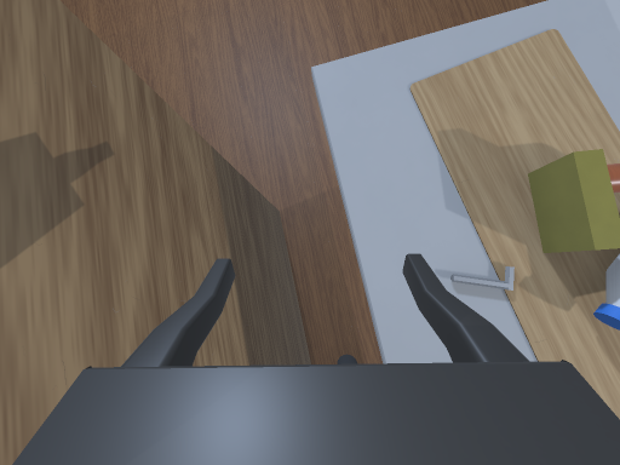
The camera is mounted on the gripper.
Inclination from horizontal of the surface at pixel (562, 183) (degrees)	90
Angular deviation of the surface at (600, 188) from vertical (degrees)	90
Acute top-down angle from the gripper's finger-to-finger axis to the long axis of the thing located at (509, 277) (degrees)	10
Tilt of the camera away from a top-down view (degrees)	9
